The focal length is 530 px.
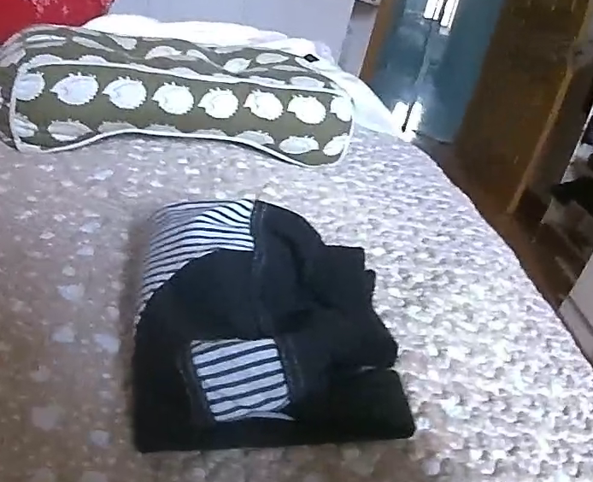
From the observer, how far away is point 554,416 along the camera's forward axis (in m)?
0.38

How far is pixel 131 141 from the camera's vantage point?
0.56 m

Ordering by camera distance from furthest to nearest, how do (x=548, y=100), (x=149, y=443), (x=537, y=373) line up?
1. (x=548, y=100)
2. (x=537, y=373)
3. (x=149, y=443)

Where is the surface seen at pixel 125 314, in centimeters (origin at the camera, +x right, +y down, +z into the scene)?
(-10.6, 4.4, 31.2)

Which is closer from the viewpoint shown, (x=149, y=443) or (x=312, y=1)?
(x=149, y=443)

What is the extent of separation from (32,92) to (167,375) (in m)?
0.36

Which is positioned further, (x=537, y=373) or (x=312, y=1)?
(x=312, y=1)

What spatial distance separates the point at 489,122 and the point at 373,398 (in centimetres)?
305.3

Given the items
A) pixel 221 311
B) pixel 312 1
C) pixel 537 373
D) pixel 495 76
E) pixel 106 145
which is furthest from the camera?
pixel 495 76

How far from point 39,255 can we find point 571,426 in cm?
43.5

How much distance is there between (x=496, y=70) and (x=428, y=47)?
0.47m

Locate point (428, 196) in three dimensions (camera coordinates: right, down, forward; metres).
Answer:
(0.169, -0.061, 0.660)

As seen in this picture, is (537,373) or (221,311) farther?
(537,373)

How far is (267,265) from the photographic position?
0.31 m

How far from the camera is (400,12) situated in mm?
3070

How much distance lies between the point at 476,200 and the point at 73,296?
259.8 cm

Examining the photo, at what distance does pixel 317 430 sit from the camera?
0.897ft

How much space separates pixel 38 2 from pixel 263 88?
1.962 feet

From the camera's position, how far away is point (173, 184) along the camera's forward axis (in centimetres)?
49.3

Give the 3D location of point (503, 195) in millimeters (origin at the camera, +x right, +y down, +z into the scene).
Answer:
(1126, -284, 2701)

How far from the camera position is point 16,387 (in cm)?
23.9

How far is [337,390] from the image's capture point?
11.09 inches

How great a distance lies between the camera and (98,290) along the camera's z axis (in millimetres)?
325
